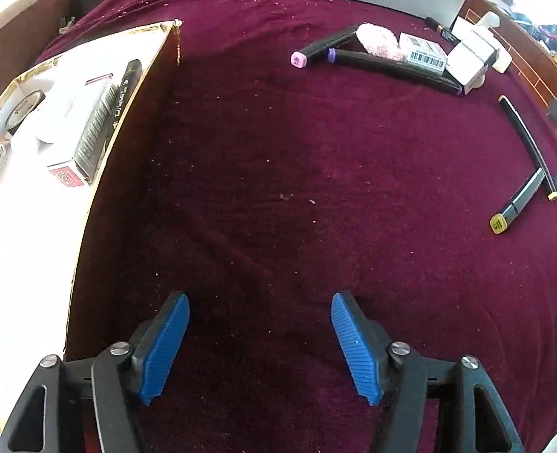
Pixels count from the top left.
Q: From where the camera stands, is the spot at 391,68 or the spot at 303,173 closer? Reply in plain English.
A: The spot at 303,173, by the look of it.
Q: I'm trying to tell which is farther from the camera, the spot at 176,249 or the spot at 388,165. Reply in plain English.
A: My answer is the spot at 388,165.
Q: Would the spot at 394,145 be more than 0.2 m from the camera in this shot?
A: No
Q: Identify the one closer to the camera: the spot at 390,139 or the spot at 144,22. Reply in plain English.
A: The spot at 390,139 sits closer.
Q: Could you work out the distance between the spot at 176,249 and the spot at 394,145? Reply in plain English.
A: 0.158 m
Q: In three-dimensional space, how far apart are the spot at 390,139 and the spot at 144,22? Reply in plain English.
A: It's about 0.351 m.
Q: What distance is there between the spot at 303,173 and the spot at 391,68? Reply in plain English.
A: 0.158 m
